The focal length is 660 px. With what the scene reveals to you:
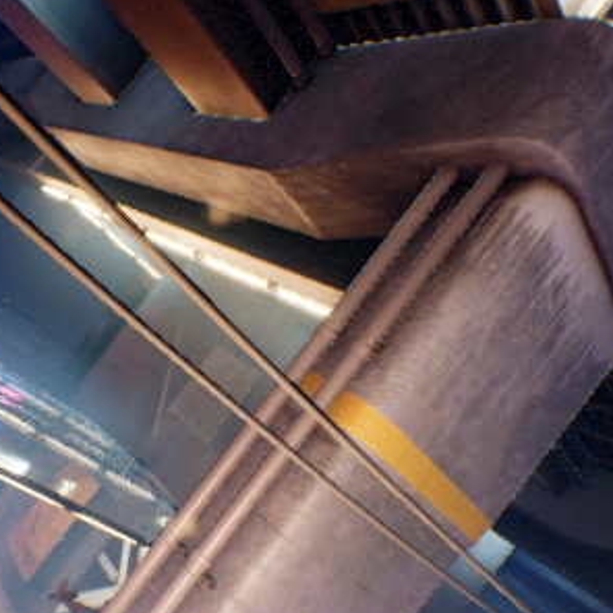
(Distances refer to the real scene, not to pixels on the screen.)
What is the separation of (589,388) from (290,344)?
46.1 feet

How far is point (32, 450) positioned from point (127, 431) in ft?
19.7

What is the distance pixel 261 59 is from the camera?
30.7 ft

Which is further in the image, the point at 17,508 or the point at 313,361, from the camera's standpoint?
the point at 17,508

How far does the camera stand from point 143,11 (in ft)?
30.6

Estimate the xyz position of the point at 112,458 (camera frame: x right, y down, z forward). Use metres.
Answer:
(-6.55, 5.14, 21.15)

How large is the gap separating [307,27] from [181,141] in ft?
8.86

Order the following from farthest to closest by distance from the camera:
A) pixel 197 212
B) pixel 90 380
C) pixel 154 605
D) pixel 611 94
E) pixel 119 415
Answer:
pixel 90 380, pixel 119 415, pixel 197 212, pixel 611 94, pixel 154 605

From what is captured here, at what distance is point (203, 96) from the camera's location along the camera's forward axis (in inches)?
414

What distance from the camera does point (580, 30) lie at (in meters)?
7.18

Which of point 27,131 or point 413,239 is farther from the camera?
point 413,239

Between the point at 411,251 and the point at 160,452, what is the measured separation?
681 inches

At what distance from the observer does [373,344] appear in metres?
6.69

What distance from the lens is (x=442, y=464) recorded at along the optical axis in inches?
286

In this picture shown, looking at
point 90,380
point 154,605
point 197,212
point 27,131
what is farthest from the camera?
point 90,380

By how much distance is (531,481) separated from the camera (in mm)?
19183

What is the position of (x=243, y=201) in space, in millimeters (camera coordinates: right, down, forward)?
(-1064, -1591, 10690)

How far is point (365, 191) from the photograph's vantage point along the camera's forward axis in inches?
332

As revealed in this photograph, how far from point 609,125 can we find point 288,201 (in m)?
3.84

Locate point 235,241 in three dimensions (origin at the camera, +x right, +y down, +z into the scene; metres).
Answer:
(-1.24, -1.03, 11.09)

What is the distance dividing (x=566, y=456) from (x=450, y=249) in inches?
514

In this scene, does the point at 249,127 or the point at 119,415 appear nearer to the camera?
the point at 249,127

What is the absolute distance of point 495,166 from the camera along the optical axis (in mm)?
7140
